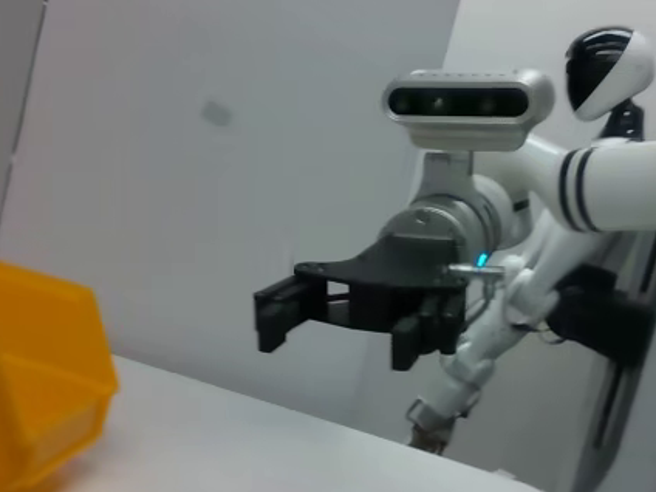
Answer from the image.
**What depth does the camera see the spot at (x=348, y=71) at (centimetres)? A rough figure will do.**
That's 93 centimetres.

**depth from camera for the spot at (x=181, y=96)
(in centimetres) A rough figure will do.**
I'd say 94 centimetres.

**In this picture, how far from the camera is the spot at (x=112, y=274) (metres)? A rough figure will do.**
Somewhere near 0.97 metres.

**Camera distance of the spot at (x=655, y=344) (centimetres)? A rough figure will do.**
I'd say 213 centimetres.

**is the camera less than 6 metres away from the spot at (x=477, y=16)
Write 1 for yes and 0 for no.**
1

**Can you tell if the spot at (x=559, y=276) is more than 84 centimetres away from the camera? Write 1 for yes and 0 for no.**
1

